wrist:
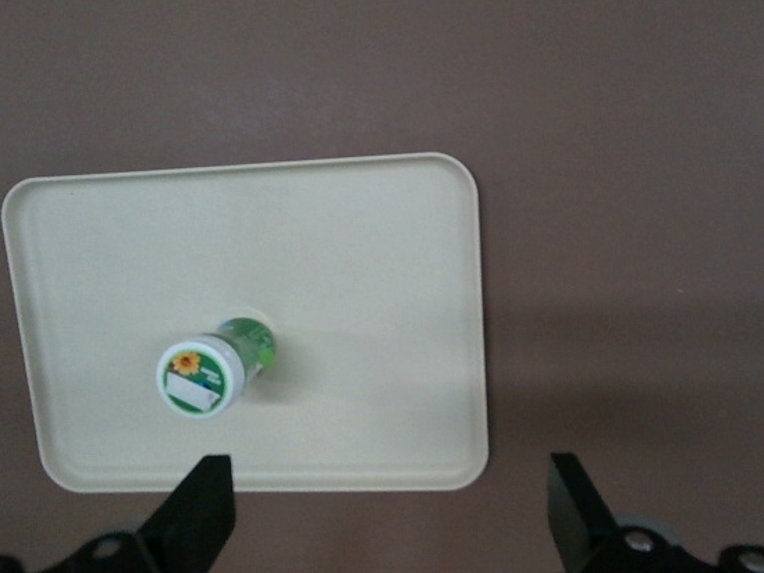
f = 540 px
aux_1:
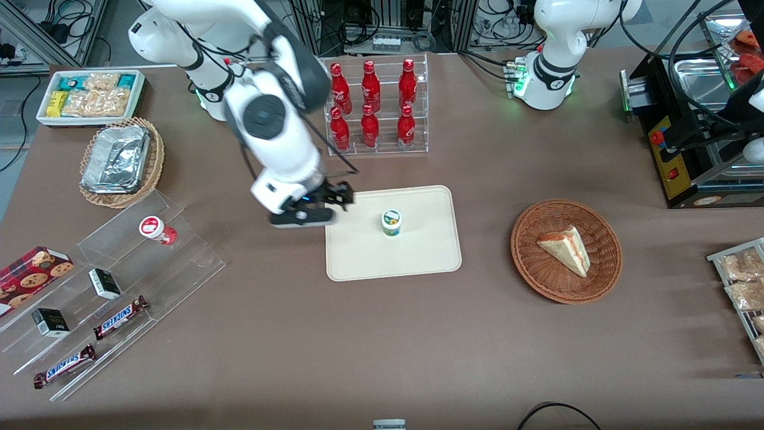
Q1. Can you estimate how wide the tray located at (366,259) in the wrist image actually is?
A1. 27.3 cm.

